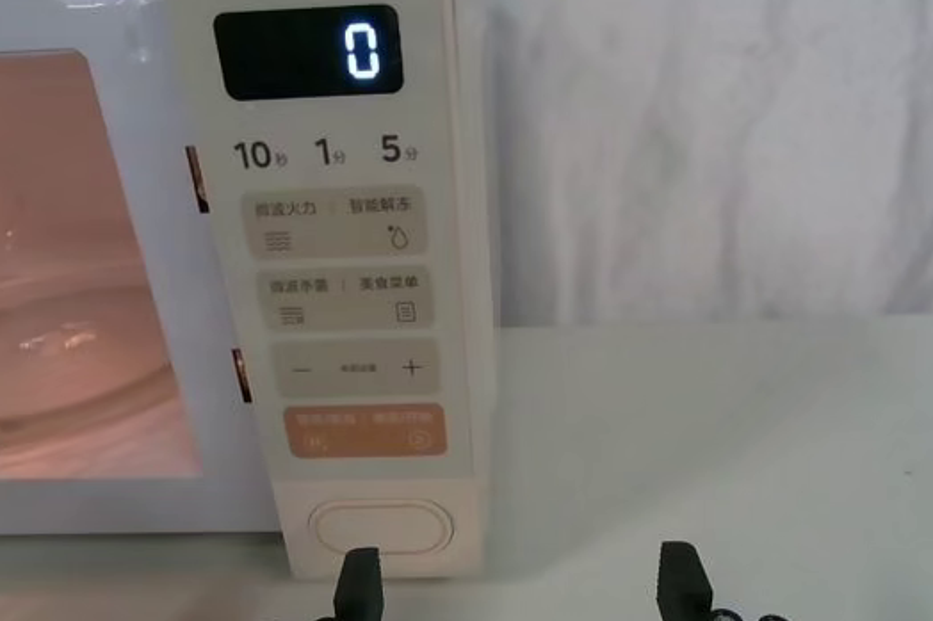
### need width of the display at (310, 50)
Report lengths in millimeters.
24 mm

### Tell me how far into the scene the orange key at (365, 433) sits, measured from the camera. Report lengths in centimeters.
25.7 cm

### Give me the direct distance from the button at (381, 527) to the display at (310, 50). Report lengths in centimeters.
17.7 cm

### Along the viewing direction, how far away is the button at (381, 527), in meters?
0.278 m

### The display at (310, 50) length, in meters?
0.052 m

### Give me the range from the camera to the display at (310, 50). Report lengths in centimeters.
19.9 cm

